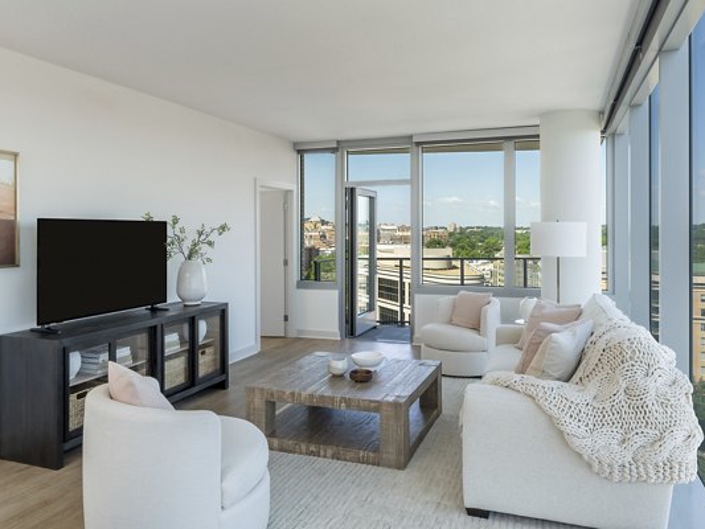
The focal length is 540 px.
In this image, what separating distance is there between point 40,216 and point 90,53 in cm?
114

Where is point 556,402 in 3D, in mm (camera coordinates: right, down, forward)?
(882, 598, 2292)

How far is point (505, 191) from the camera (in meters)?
6.33

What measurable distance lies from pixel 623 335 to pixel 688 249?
935mm

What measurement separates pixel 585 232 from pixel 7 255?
15.0 feet

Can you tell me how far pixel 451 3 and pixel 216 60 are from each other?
5.68 ft

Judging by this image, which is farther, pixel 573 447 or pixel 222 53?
pixel 222 53

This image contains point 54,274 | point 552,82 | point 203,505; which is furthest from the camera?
point 552,82

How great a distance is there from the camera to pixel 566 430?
2227 millimetres

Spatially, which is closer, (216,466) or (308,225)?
(216,466)

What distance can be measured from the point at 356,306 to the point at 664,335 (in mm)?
4691

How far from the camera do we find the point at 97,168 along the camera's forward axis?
13.7ft

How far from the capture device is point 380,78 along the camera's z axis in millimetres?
4175

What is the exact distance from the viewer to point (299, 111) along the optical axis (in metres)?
5.32

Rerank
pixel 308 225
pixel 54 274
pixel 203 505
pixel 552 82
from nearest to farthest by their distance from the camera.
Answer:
pixel 203 505 → pixel 54 274 → pixel 552 82 → pixel 308 225

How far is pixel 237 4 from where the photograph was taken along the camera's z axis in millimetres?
2859

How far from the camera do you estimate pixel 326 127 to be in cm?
612

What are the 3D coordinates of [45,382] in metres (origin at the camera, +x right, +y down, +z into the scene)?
(-1.81, 0.70, 3.20)

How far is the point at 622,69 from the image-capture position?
3.82 metres

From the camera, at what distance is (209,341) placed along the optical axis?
474 centimetres

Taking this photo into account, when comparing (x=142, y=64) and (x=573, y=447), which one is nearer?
(x=573, y=447)

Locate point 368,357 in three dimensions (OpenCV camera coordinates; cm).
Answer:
(11, 64, 365)

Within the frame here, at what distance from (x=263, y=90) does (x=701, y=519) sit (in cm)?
414
